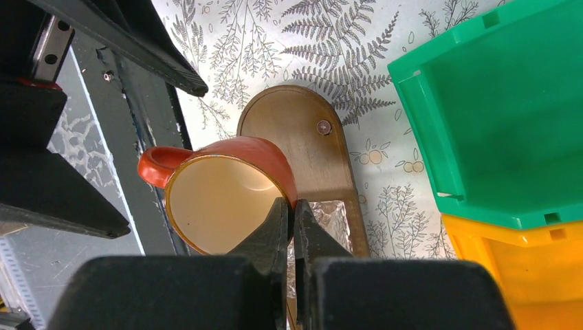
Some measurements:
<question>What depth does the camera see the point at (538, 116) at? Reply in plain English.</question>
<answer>In camera coordinates, the point at (538, 116) has a depth of 8.4 in.</answer>
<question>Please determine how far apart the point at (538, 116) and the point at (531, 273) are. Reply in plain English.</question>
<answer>The estimated distance from the point at (531, 273) to the point at (538, 116) is 5.1 in.</answer>
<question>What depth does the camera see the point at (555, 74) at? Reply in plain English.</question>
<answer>From the lens, the point at (555, 74) is about 8.0 in away.</answer>
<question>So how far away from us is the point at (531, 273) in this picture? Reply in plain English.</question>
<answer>The point at (531, 273) sits 9.5 in from the camera.</answer>
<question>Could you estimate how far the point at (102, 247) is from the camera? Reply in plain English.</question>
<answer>From the viewpoint of this photo, the point at (102, 247) is 17.4 in away.</answer>
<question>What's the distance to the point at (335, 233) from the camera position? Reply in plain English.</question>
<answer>The point at (335, 233) is at a depth of 10.2 in.</answer>
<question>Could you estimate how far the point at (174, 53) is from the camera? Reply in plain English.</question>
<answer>Relative to the camera, the point at (174, 53) sits at a depth of 5.1 in.</answer>
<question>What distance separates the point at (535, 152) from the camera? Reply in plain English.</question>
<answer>The camera sees the point at (535, 152) at a depth of 8.6 in.</answer>
